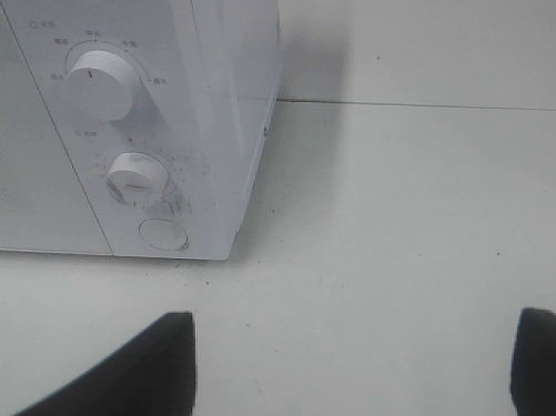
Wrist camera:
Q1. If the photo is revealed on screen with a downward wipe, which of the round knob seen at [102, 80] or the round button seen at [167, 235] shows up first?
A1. the round knob

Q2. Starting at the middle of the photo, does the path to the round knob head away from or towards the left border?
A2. towards

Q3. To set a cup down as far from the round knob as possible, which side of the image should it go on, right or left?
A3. right

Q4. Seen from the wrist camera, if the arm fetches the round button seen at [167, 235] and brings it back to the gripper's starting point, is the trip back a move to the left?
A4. no

